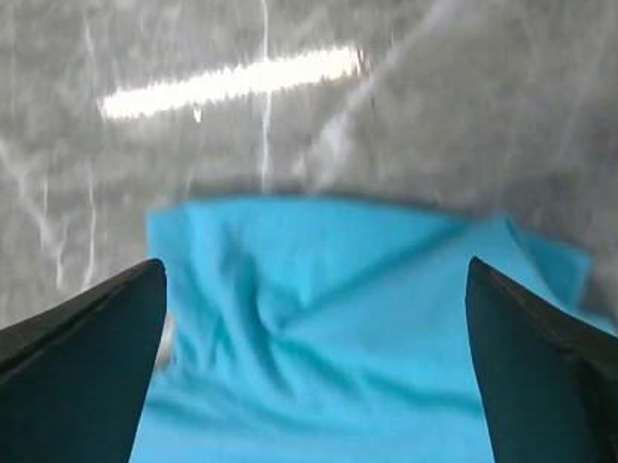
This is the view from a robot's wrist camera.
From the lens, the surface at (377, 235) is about 218 mm away.
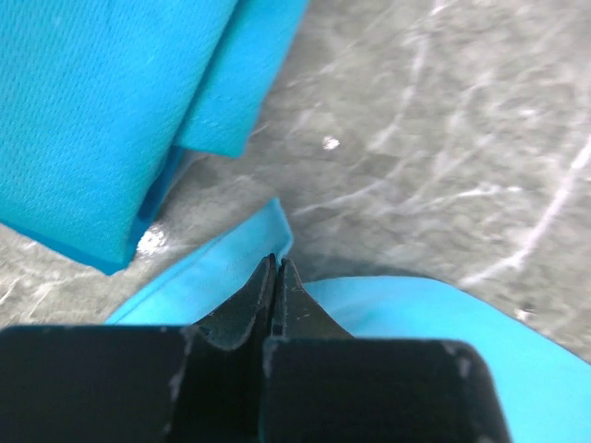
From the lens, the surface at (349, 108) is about 187 mm away.
